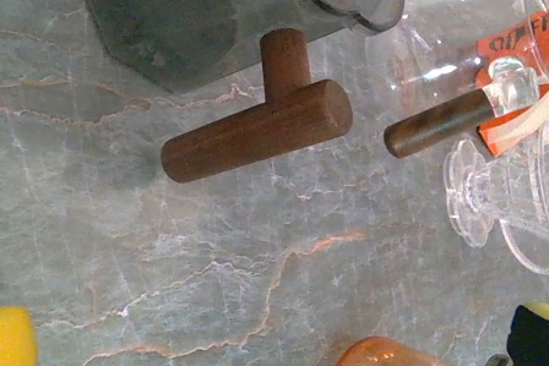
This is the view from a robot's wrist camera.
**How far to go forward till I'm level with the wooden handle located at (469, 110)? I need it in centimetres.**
19.7 centimetres

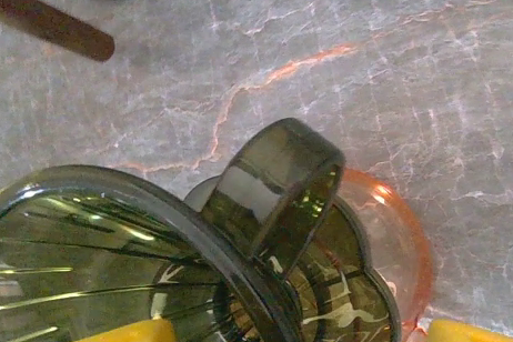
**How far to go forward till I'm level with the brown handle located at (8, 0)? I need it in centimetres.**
15.6 centimetres

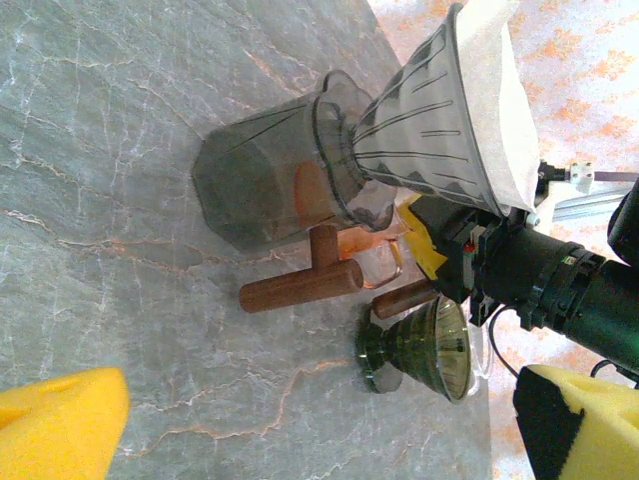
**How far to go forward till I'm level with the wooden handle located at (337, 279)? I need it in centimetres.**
10.8 centimetres

